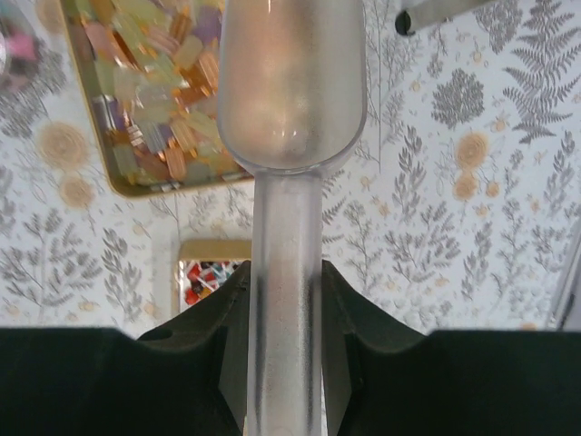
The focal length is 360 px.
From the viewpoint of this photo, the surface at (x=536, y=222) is 0.444 m away.
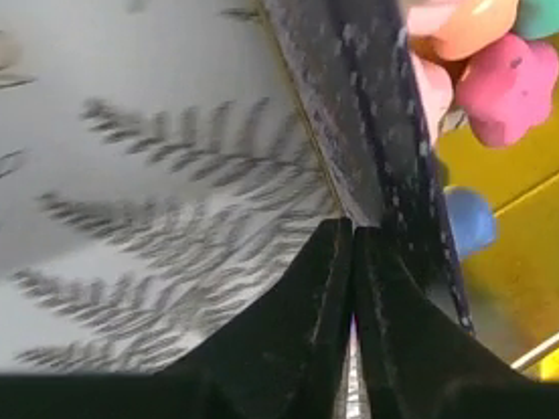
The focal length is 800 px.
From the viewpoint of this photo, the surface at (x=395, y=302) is 0.103 m away.
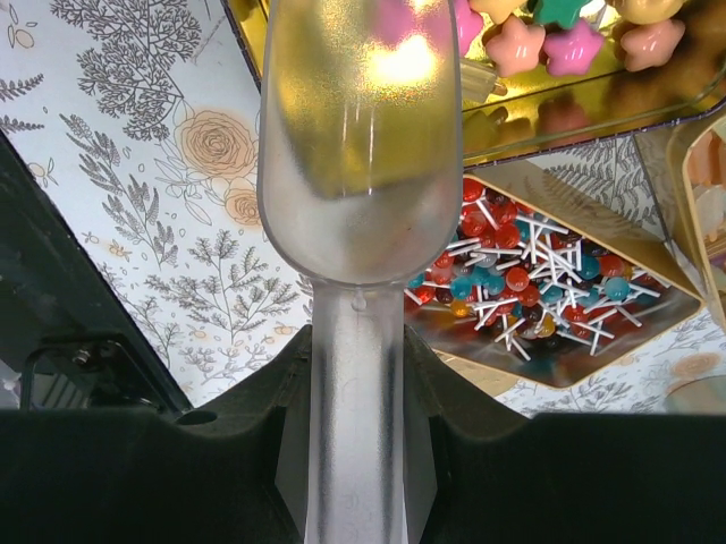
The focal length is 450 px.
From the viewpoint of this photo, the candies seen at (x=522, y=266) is 0.275 m away.
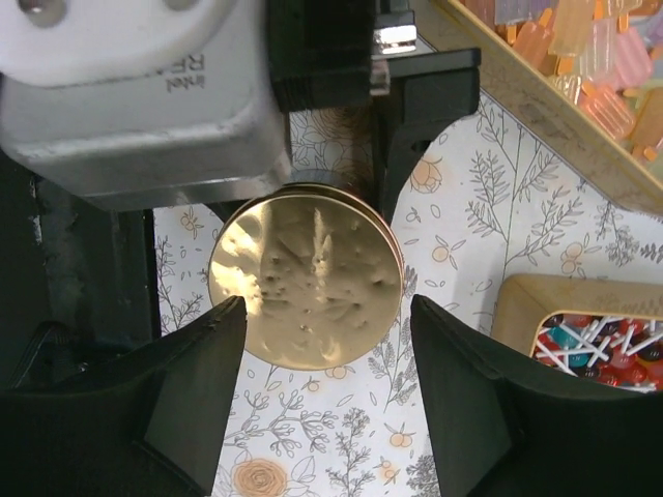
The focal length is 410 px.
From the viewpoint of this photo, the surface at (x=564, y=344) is 0.235 m away.
